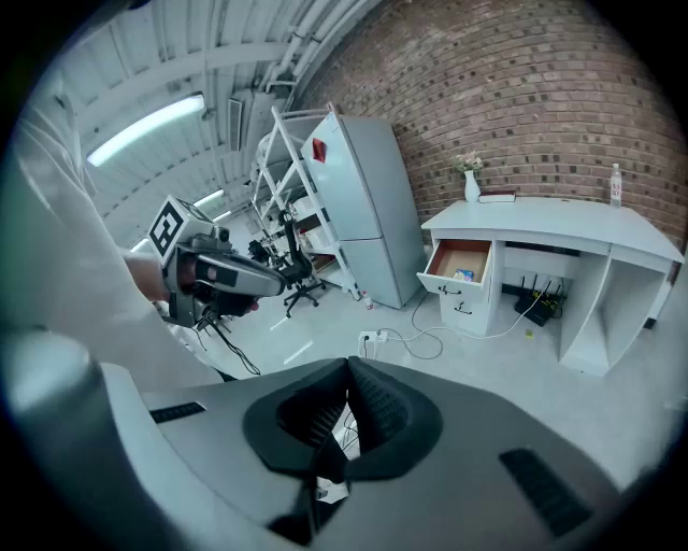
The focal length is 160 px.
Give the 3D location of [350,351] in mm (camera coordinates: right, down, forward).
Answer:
(30, 625, 1262)

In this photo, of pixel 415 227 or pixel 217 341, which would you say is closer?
pixel 415 227

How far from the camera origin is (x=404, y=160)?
123.0cm

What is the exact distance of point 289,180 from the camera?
1.627 meters

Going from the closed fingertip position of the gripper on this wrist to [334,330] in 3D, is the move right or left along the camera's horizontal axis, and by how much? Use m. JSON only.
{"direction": "left", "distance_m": 0.114}

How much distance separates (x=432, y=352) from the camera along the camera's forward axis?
0.983 metres

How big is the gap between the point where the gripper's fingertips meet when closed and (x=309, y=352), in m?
1.518

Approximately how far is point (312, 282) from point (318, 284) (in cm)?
34.2

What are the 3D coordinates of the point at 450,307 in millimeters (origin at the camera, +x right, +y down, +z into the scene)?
(719, 222, 1009)

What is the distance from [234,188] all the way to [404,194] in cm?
472.4

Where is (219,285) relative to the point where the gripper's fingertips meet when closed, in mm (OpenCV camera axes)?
(-139, -41, 53)

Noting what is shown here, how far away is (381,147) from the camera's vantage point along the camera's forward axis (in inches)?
40.10

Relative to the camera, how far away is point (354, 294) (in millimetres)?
1792

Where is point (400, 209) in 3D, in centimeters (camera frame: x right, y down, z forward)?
(43.0, -53.2, 122.9)

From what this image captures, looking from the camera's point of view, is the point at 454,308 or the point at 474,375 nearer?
the point at 474,375

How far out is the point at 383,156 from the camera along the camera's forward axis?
1.044 metres

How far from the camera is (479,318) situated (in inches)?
33.49

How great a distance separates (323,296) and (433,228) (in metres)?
1.716

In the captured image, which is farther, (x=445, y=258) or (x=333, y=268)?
(x=333, y=268)

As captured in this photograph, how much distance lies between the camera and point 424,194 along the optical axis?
128.8cm

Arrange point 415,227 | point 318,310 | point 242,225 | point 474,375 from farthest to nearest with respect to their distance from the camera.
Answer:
point 242,225
point 318,310
point 415,227
point 474,375

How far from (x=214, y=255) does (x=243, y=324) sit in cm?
282.1

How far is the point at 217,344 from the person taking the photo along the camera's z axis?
2140mm

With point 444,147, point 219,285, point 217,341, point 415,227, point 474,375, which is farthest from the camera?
point 217,341

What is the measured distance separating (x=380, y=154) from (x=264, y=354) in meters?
2.175

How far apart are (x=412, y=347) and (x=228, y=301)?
47.22 inches

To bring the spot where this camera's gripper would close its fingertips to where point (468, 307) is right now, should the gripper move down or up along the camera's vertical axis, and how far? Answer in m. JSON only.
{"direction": "down", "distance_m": 0.152}
